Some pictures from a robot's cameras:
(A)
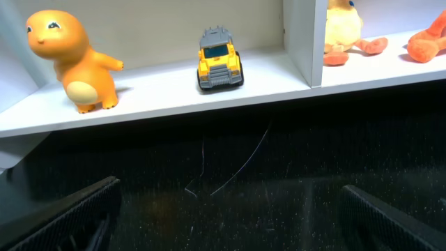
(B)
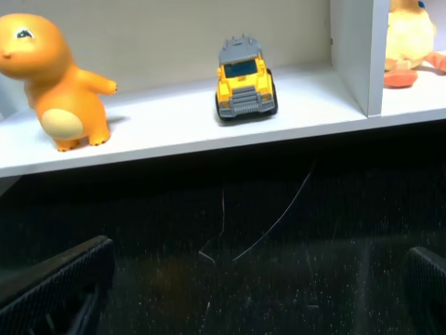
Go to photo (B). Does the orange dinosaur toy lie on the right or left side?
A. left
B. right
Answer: A.
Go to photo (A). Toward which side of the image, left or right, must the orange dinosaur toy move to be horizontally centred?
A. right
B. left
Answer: A.
